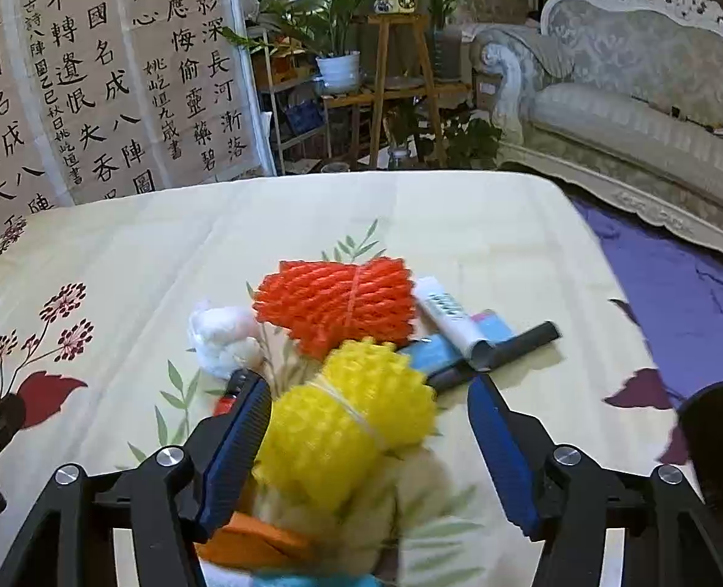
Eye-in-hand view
the purple cloth at (676, 291) depth estimate: 98.5 cm
the wooden stand at (400, 76) z-depth: 120.1 cm
sensor-to-spot at pixel (179, 294) distance: 25.7 cm
camera-to-spot at pixel (119, 42) distance: 64.7 cm
camera depth of the pale carved sofa at (663, 119): 100.2 cm
the spot at pixel (646, 159) distance from viewpoint: 106.6 cm
